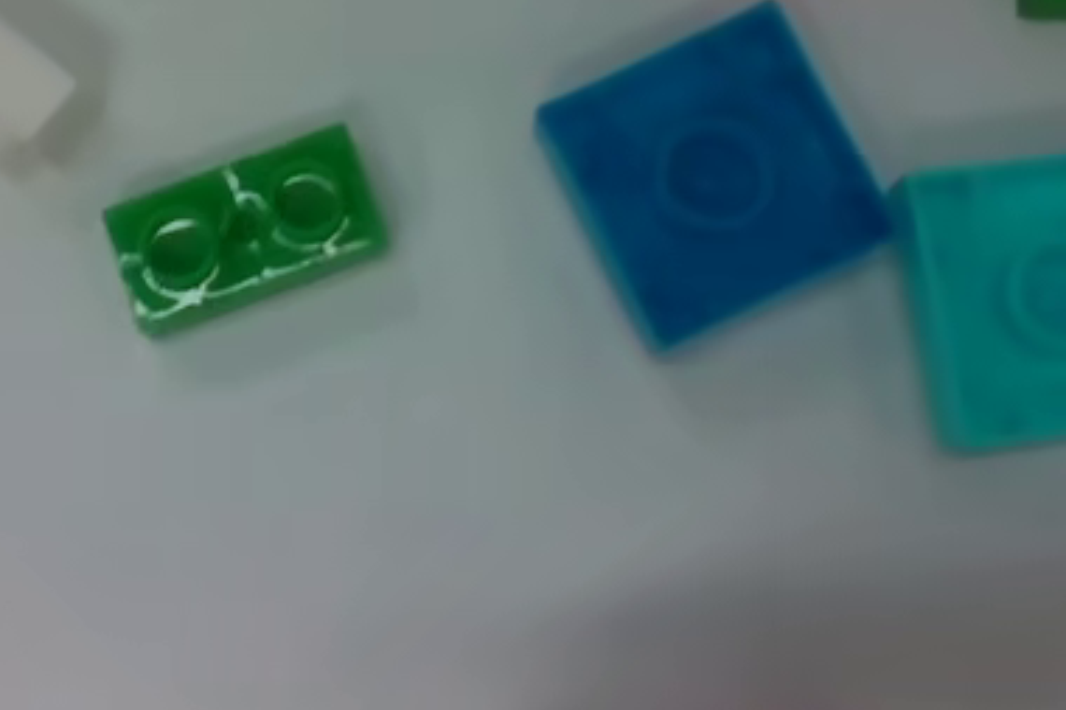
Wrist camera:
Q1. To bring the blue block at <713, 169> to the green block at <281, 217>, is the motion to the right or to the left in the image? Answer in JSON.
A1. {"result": "left"}

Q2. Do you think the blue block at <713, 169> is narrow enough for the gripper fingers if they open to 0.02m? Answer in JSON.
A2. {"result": false}

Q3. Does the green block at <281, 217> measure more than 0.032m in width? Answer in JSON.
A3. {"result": false}

